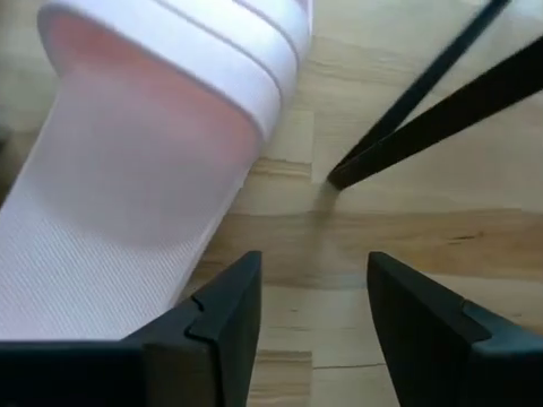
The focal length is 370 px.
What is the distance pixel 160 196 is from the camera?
0.16 metres

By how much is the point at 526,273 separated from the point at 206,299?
219mm

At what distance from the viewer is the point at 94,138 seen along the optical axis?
157 mm

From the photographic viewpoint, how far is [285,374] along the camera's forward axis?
0.598 feet

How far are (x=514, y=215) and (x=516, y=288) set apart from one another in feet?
0.14

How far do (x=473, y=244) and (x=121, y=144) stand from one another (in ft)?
0.64

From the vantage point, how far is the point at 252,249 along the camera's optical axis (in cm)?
18.8

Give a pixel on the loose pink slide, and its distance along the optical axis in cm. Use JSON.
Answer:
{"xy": [140, 170], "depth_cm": 15.9}

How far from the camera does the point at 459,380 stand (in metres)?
0.06

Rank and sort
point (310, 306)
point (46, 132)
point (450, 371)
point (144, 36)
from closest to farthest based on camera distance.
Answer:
point (450, 371)
point (144, 36)
point (46, 132)
point (310, 306)

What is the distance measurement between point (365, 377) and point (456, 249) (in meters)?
0.09

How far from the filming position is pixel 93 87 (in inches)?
6.06

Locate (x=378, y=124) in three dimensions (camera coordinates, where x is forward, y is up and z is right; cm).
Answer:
(20.9, 4.5, 6.2)

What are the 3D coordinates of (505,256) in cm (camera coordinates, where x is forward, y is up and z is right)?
(21.1, -3.1, 14.0)

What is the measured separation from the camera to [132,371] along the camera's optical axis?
0.113 feet

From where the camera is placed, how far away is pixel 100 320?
15.0 centimetres

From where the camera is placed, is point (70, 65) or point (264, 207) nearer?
point (70, 65)

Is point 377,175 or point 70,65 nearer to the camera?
point 70,65
